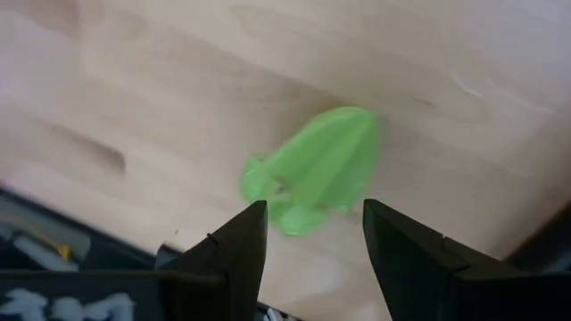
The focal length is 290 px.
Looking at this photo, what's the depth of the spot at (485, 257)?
6.3 centimetres

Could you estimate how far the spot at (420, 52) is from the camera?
13.0 centimetres

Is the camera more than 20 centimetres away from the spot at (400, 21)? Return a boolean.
false

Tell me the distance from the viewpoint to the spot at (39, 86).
19.2 centimetres

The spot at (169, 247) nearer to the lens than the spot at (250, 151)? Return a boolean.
false

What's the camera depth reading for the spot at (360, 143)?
12.8 centimetres

